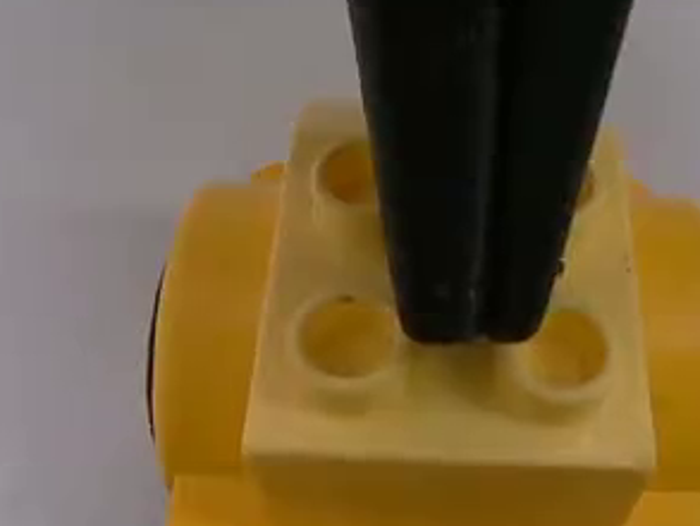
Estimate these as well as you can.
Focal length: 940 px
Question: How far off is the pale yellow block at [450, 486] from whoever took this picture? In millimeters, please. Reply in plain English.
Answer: Looking through the camera, the pale yellow block at [450, 486] is about 77 millimetres away.

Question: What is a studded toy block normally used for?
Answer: It is normally joined with other blocks to build toy structures.

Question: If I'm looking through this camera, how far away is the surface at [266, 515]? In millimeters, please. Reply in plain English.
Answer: In this image, the depth of the surface at [266, 515] is roughly 85 millimetres.

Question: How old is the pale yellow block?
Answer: I can't tell its age from the photo.

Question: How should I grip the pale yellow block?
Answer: Open the jaws and close them gently on two opposite flat sides of the block.

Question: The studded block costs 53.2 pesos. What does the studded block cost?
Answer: The studded block costs 53.2 pesos.

